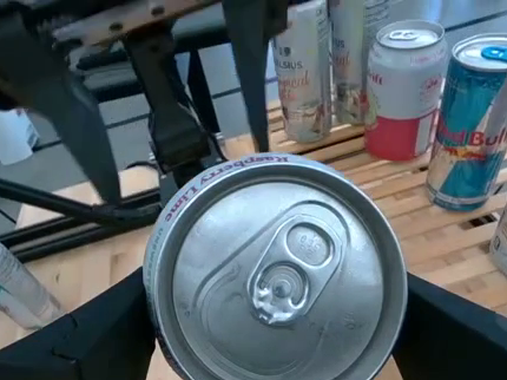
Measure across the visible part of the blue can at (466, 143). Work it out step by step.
Physical size ≈ 13.9 cm
Opposite edges: (445, 206), (503, 34)
Apparent size = √((503 - 445)² + (206 - 34)²) = 182 px
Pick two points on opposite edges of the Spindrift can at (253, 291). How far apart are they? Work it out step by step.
Physical size ≈ 5.9 cm
Opposite edges: (153, 319), (400, 252)
Apparent size = √((400 - 153)² + (319 - 252)²) = 256 px
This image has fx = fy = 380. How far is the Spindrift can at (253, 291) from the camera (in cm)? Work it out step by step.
Depth = focal length · physical size / apparent size = 380 · 5.9 / 256 = 8.8 cm
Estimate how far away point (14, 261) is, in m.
0.48
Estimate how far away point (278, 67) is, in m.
0.40
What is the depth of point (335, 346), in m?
0.09
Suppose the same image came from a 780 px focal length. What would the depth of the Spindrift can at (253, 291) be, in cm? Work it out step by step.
Depth = focal length · physical size / apparent size = 780 · 5.9 / 256 = 18.0 cm
